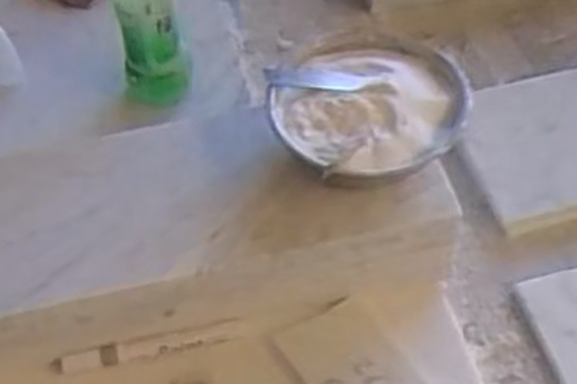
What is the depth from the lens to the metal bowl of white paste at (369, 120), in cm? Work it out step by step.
Opposite edges: (266, 107), (470, 107)
Actual size across the view ≈ 15.4 cm
Apparent size = 470 - 266 = 204 px
Focal length ≈ 890 px
Distance from the camera = focal length * actual size / apparent size = 890 * 15.4 / 204 = 67.2 cm
